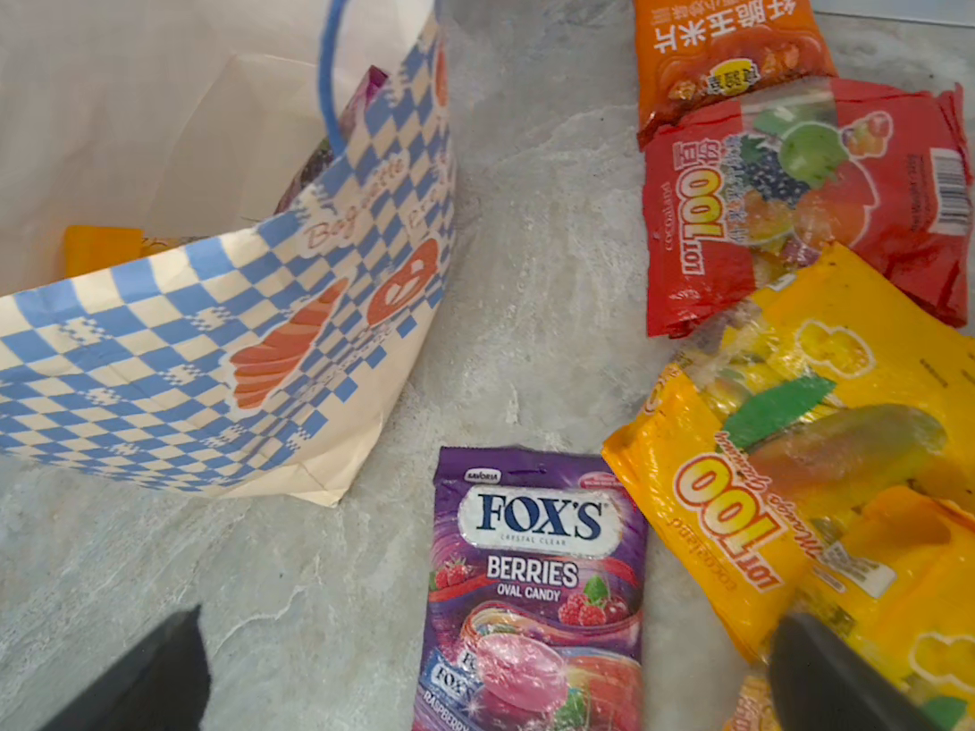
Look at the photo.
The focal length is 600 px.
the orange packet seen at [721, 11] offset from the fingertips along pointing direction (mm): 386
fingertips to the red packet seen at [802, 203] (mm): 314
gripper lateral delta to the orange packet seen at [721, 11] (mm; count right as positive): 147
